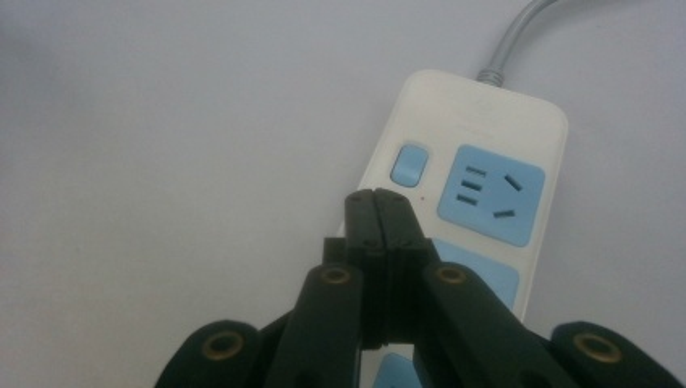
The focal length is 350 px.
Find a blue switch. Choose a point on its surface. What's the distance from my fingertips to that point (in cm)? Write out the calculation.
Where the fingertips would meet: at (370, 214), depth ≈ 11.2 cm
Blue switch: at (408, 164), depth ≈ 14.2 cm
Ahead = object depth - fingertip depth = 14.2 - 11.2 = 3.0 cm
Right of the fingertips ≈ 1.8 cm
Down from the fingertips ≈ -1.9 cm
Straight-line distance = √(ahead² + right² + down²) = √(3.0² + 1.8² + (-1.9)²) = 4.0 cm
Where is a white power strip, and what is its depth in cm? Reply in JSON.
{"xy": [478, 162], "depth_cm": 14.0}
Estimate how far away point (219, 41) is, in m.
0.212
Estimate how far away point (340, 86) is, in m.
0.194
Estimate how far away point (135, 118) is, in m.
0.195
